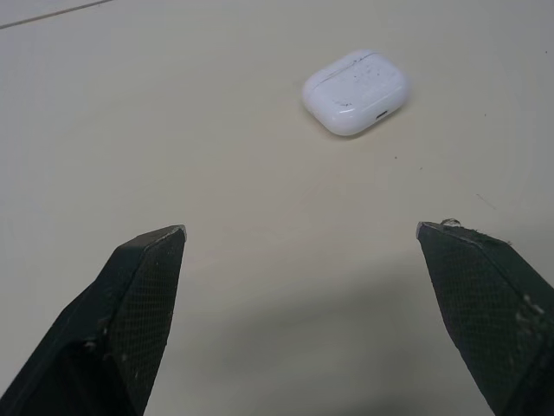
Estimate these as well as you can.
the case how wide
[centimeters] -> 4.6cm.
